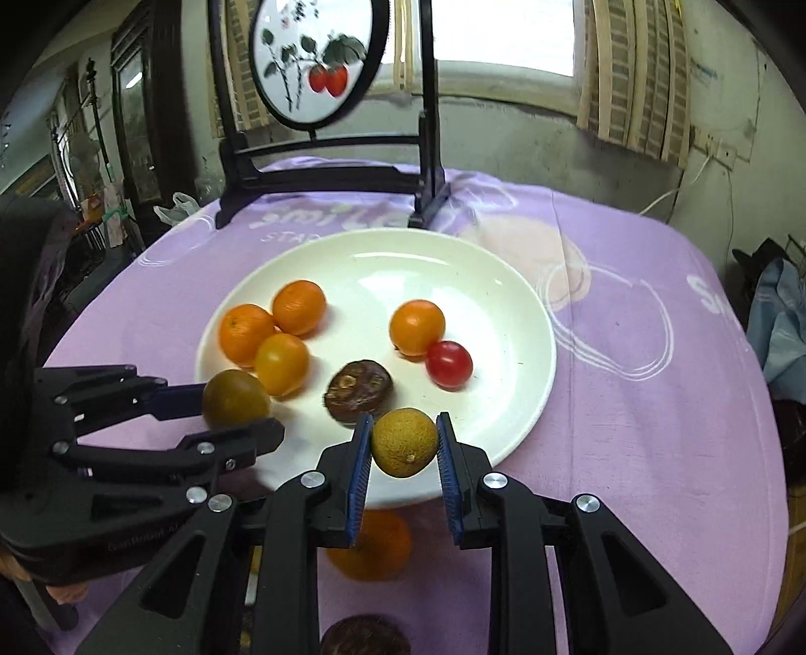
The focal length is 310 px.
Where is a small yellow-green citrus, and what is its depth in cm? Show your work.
Pixel: (405, 443)
Endpoints: (404, 407), (404, 478)
Size in the image = 478 - 407 = 71 px
Physical size ~ 2.6 cm
Depth = focal length * physical size / size in the image = 310 * 2.6 / 71 = 11.4 cm
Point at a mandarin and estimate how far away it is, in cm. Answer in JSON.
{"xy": [373, 546], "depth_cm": 11.8}
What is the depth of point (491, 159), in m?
0.836
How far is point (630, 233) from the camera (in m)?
0.328
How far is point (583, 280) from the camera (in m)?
0.267
